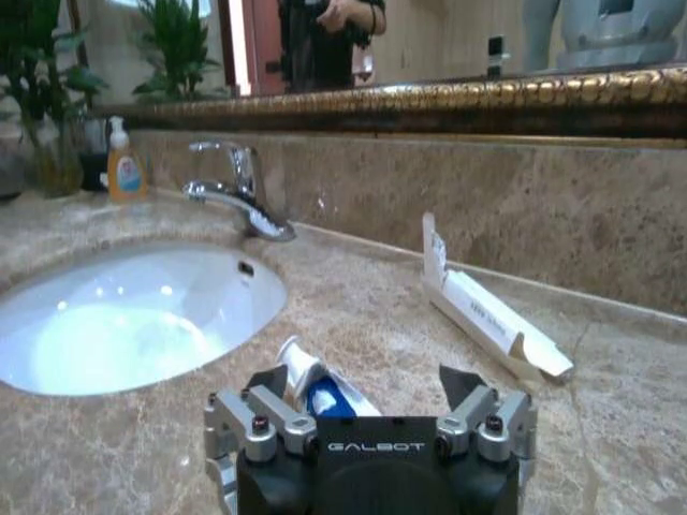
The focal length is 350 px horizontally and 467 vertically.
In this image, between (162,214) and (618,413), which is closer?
(618,413)

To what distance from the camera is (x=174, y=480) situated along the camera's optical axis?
217 millimetres

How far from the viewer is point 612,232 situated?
0.365 m

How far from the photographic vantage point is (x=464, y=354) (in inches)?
12.33

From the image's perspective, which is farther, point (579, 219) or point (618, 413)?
point (579, 219)

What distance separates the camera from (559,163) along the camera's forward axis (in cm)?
38.3

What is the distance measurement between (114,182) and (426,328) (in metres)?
0.924

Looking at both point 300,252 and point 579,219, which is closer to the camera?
point 579,219

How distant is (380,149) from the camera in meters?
0.523

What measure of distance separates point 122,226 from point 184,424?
23.29 inches

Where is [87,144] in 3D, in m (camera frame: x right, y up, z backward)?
(-0.759, 0.262, -1.018)

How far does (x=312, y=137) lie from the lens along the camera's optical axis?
60.5cm

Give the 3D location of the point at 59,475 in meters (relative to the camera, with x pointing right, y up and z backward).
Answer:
(-0.185, -0.102, -0.224)

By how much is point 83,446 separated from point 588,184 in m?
0.487

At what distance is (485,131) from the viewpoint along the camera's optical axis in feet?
1.402

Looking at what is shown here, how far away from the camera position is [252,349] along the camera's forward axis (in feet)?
1.090

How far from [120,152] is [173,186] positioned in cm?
14.0
